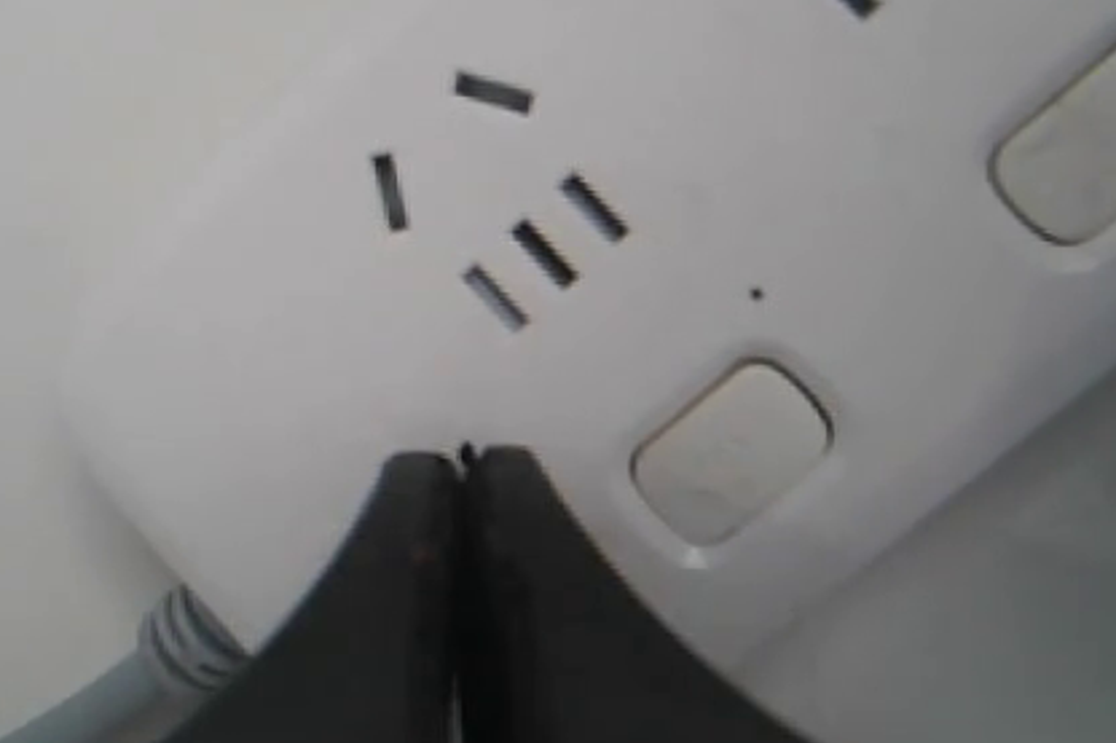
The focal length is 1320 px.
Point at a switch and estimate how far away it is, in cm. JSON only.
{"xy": [757, 433], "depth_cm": 11.6}
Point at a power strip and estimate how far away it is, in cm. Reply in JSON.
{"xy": [851, 71], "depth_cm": 11.0}
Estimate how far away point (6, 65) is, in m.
0.151
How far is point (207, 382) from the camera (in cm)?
12.2
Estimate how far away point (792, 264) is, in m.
0.113
